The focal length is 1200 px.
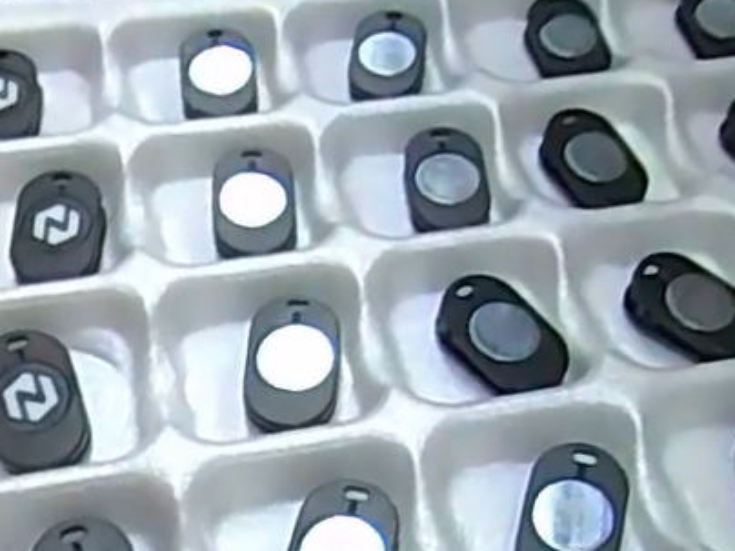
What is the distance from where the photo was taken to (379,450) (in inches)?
8.38

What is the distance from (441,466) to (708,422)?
0.175 feet

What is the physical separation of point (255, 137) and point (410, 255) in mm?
48

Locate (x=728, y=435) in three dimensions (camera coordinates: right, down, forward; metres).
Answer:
(0.069, 0.031, 0.229)

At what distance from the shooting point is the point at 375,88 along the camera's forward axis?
0.289m

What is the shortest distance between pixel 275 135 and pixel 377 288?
46 mm

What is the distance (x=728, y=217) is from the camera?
0.255m

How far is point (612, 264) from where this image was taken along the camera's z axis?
0.840 feet

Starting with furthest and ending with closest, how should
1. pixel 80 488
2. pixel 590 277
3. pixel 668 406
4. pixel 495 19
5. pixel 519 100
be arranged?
pixel 495 19 > pixel 519 100 > pixel 590 277 > pixel 668 406 > pixel 80 488

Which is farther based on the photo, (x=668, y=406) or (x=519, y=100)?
(x=519, y=100)

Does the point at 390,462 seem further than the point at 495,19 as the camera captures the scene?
No

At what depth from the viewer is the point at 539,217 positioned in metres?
0.255

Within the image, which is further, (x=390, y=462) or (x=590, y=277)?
(x=590, y=277)

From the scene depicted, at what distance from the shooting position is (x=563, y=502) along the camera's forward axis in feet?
0.684

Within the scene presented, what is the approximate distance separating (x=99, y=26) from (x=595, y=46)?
0.121 metres

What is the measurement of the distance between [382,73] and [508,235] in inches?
2.45

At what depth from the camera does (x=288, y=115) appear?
10.75 inches

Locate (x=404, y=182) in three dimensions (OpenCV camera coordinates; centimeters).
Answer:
(0.8, -2.1, 27.3)

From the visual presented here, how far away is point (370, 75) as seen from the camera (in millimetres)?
291

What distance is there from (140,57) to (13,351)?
0.326ft

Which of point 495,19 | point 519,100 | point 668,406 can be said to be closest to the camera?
point 668,406

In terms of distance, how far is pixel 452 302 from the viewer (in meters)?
0.239

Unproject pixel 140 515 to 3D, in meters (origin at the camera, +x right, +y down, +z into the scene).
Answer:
(-0.039, 0.041, 0.204)
